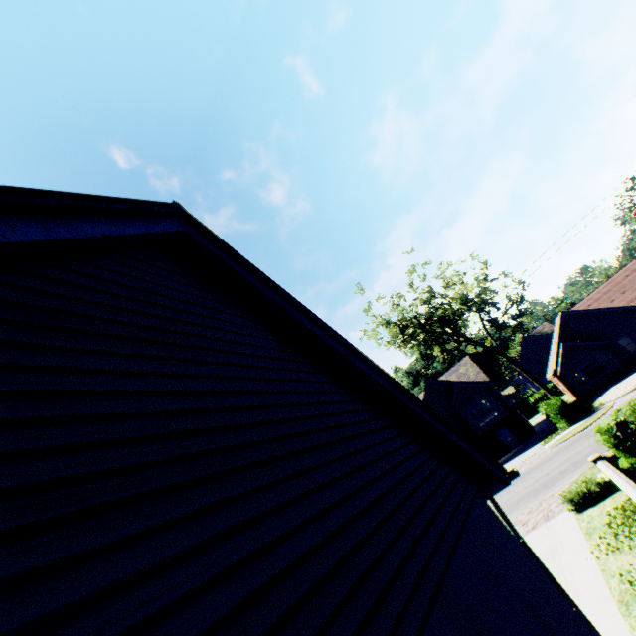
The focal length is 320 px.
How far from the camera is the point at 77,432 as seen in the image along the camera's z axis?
62.1 inches

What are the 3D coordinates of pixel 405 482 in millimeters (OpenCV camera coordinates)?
(1035, 1936, 3744)

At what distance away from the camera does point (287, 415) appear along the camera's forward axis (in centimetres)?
300

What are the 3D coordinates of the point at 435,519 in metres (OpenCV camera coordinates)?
(1.34, 2.28, 3.61)

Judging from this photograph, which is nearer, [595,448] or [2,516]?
[2,516]

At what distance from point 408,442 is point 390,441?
25.8 inches

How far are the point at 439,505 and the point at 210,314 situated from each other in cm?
360

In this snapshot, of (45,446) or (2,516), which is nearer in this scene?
(2,516)

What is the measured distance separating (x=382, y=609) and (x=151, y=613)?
5.19 ft

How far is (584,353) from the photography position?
32.3m

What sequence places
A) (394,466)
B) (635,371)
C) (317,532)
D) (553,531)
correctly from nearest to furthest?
(317,532), (394,466), (553,531), (635,371)

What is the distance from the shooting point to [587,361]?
32.1 meters

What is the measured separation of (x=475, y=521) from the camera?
4.39 meters

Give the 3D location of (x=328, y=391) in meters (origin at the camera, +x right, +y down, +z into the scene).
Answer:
(0.13, 0.93, 4.06)

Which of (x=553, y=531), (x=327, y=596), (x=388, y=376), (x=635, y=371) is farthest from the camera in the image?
(x=635, y=371)

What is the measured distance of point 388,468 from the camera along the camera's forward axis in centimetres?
368

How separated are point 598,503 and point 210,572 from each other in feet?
50.5

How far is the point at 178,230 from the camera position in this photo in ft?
10.8

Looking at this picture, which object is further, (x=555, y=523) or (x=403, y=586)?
(x=555, y=523)

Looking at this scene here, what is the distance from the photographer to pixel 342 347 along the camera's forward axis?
4.41 m

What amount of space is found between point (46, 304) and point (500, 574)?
525 centimetres

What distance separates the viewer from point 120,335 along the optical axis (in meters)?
2.25

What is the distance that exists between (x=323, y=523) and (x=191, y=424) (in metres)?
1.20
